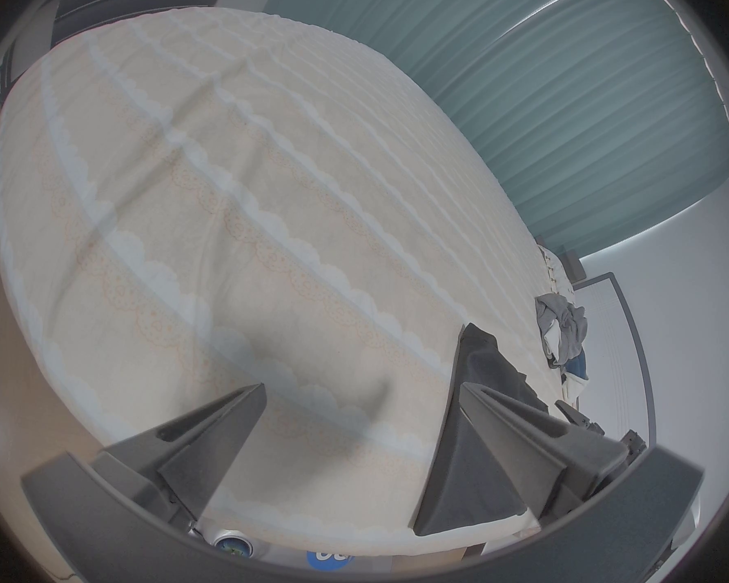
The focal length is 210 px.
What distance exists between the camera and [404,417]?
5.86 inches

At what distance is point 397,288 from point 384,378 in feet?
0.259

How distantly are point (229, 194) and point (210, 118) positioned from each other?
0.293ft

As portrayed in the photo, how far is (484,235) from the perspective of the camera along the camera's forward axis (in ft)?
1.307

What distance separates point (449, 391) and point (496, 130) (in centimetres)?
161.9

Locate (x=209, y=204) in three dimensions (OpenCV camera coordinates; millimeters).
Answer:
(-98, -55, 110)

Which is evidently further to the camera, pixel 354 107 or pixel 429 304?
pixel 354 107

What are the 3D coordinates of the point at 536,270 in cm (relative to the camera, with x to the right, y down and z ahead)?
(74.9, -8.5, 76.7)

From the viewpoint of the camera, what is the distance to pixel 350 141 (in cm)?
22.4

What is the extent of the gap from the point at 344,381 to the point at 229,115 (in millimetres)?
239

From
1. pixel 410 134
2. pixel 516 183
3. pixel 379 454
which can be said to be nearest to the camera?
pixel 379 454

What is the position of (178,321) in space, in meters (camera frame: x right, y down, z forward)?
(-0.094, 0.016, 0.085)

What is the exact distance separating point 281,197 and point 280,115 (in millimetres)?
114

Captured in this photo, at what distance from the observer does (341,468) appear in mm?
108

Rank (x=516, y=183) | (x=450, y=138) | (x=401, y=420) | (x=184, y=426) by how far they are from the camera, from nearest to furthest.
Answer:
1. (x=184, y=426)
2. (x=401, y=420)
3. (x=450, y=138)
4. (x=516, y=183)

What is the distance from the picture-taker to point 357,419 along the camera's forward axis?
0.413ft

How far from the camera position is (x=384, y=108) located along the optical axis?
0.339m

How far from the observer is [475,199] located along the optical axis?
0.461m

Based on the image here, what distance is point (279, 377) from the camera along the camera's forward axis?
0.109 meters

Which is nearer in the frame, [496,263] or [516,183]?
[496,263]

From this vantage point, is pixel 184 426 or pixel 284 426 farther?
pixel 284 426

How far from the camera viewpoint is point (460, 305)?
9.71 inches

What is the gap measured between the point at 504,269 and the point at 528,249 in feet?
1.922
